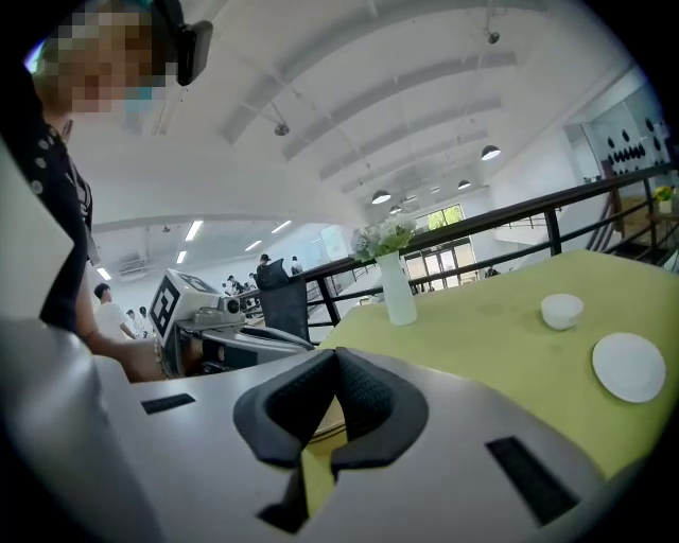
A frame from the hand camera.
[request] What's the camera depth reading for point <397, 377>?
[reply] Somewhere near 6.4 centimeters.
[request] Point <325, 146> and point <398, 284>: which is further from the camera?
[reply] The farther one is point <325, 146>.
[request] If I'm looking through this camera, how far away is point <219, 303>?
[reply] Estimated at 16.4 centimeters.
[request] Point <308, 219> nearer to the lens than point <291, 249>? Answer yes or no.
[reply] Yes.
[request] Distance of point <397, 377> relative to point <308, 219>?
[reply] Approximately 402.5 centimeters.
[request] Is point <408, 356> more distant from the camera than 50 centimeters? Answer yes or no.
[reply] No.
